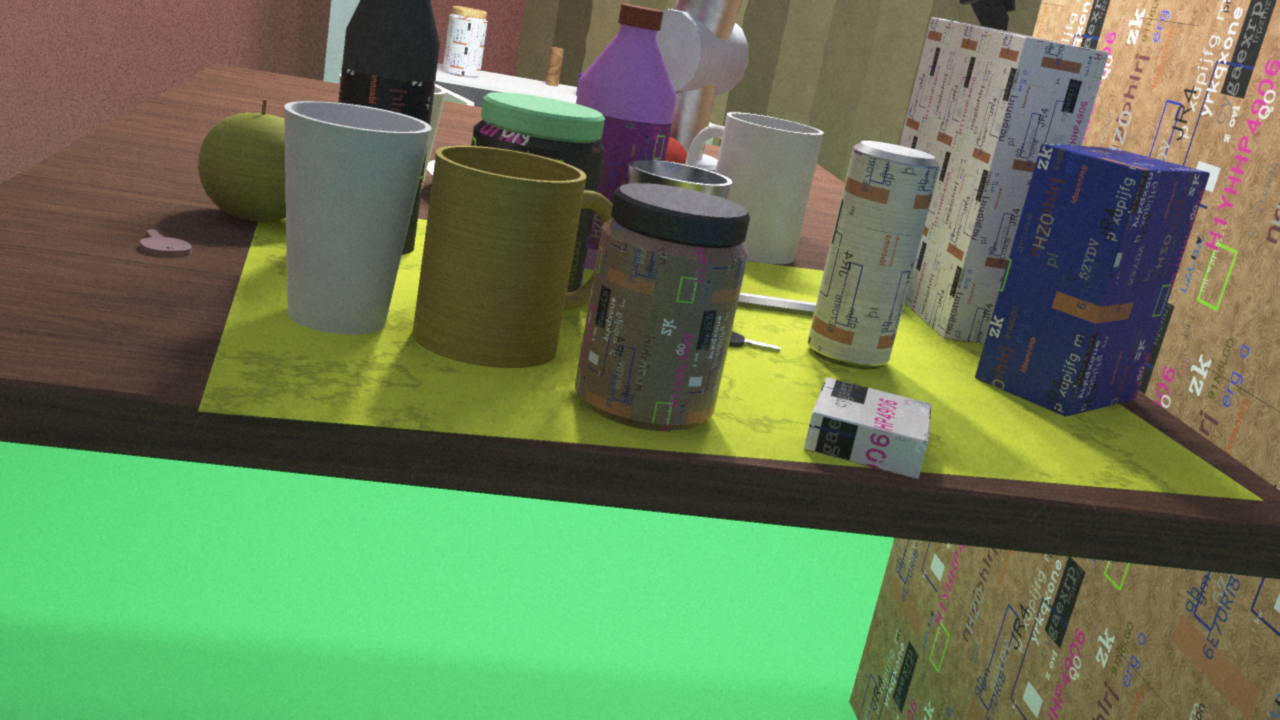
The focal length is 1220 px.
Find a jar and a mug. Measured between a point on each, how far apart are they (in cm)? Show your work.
Jar: pixel (662, 306), depth ≈ 57.1 cm
Mug: pixel (500, 256), depth ≈ 62.2 cm
Offset in the image plane ≈ 8.6 cm
Depth offset = 62.2 - 57.1 = 5.1 cm
Straight-line distance = sqrt(offset in the image plane^2 + depth offset^2) = sqrt(8.6^2 + 5.1^2) = 10.0 cm
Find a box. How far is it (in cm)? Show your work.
Pixel: (870, 428)
Edge pixels: (812, 412), (927, 442)
Apparent span = sqrt((927 - 812)^2 + (442 - 412)^2) = 119 px
Real span ≈ 5.7 cm
Distance = focal length * real span / apparent span = 1220 * 5.7 / 119 = 58.4 cm
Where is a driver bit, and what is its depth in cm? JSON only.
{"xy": [776, 304], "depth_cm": 85.0}
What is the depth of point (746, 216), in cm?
58.4
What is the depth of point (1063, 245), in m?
0.734
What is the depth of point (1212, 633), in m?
1.110
